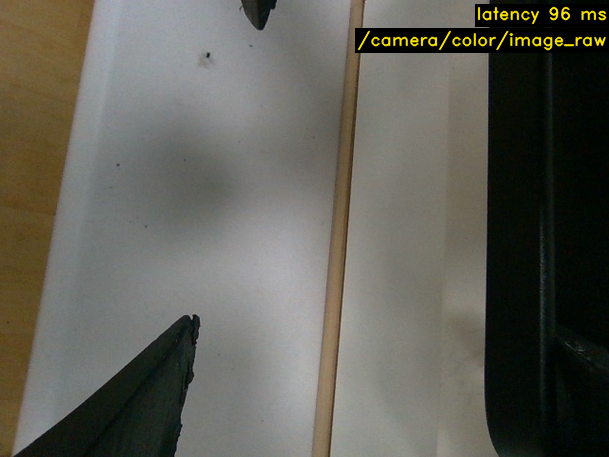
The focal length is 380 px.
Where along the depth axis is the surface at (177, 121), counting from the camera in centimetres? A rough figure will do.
22 cm

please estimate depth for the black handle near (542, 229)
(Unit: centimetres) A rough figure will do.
8 cm

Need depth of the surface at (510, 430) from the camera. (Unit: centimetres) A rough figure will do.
8 cm

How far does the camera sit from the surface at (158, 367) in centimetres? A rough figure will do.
8 cm

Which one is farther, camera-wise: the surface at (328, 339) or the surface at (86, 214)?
The surface at (328, 339)

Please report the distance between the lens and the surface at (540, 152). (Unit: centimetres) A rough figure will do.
8 cm

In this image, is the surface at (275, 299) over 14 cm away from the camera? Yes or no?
Yes

